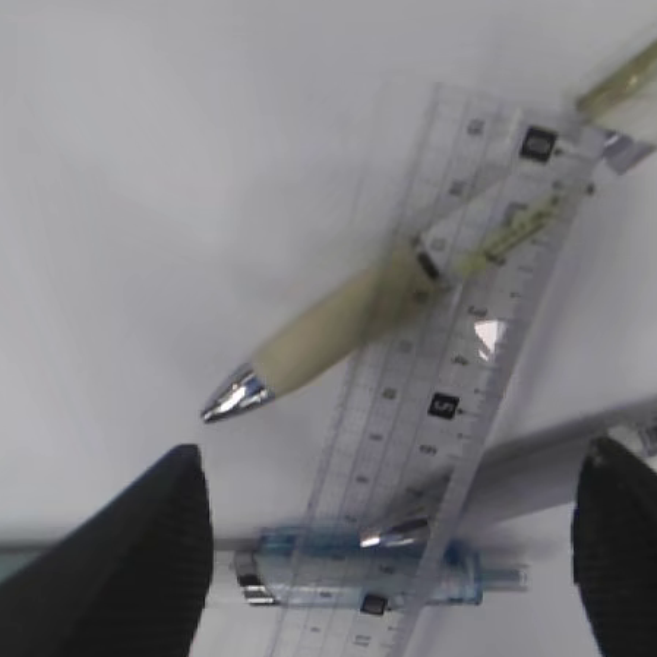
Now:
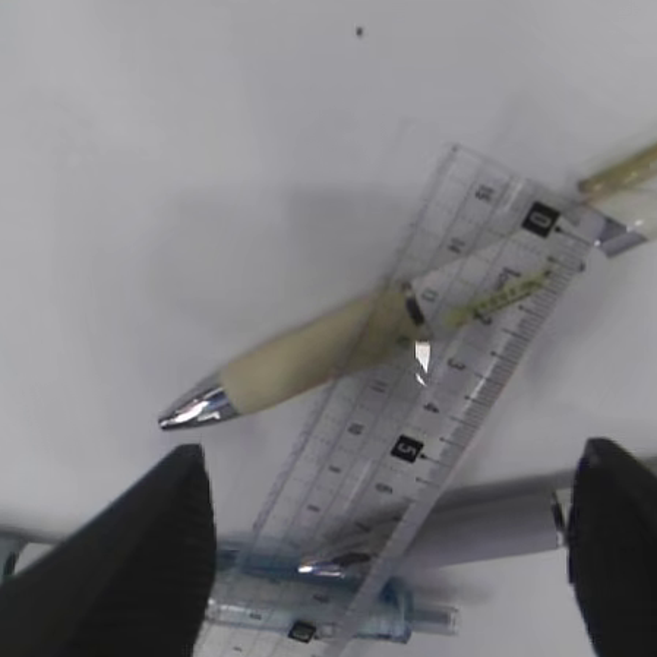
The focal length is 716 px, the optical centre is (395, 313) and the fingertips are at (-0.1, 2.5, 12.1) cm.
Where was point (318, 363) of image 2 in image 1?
[341, 332]
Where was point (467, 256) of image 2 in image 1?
[471, 198]
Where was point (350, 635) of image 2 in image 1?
[422, 603]
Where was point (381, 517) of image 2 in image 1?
[431, 479]
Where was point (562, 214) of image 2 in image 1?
[561, 135]
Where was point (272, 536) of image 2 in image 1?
[328, 513]
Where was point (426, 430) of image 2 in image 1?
[459, 384]
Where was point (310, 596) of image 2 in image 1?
[376, 568]
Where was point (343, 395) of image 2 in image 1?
[371, 362]
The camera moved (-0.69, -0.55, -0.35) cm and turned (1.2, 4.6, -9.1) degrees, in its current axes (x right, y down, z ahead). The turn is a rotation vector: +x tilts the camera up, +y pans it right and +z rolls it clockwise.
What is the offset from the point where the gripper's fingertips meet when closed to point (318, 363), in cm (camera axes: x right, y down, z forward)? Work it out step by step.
Same point in image 1: (341, 332)
Lens distortion: small
Corrected for the turn = (341, 332) rotated by (-1.2, -4.6, 9.1) degrees = (279, 334)
Disparity in x = 279 − 318 = -39 px
Pixels from centre = 279 − 395 = -116 px
Depth = (focal length × move right − pixels from centre × move ahead) / disparity = (716 × (-0.69) − (-116) × (-0.35)) / (-39) = (-494.04 − 40.6) / (-39) = -534.64 / (-39) = 13.7 cm
Right of the camera = (x − centre x) × depth / focal length = (318 − 395) × 13.7 / 716 = -1.5 cm
Down from the camera = (y − centre y) × depth / focal length = (363 − 313) × 13.7 / 716 = 1.0 cm
From the fingertips = (right, down, depth) − fingertips = (-1.5, 1.0, 13.7) − (-0.1, 2.5, 12.1) = (-1.4, -1.5, 1.6) cm
Between the fingers? no
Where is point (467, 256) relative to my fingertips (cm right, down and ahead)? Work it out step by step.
Same point in image 1: (471, 198)
Lens distortion: small
Corrected for the turn = (471, 198) rotated by (-1.2, -4.6, 9.1) degrees = (429, 223)
Disparity in x = 429 − 467 = -38 px
Pixels from centre = 429 − 395 = 34 px
Depth = (focal length × move right − pixels from centre × move ahead) / disparity = (716 × (-0.69) − 34 × (-0.35)) / (-38) = (-494.04 − (-11.9)) / (-38) = -482.14 / (-38) = 12.7 cm
Right of the camera = (x − centre x) × depth / focal length = (467 − 395) × 12.7 / 716 = 1.3 cm
Down from the camera = (y − centre y) × depth / focal length = (256 − 313) × 12.7 / 716 = -1.0 cm
From the fingertips = (right, down, depth) − fingertips = (1.3, -1.0, 12.7) − (-0.1, 2.5, 12.1) = (1.4, -3.5, 0.6) cm
Between the fingers? no
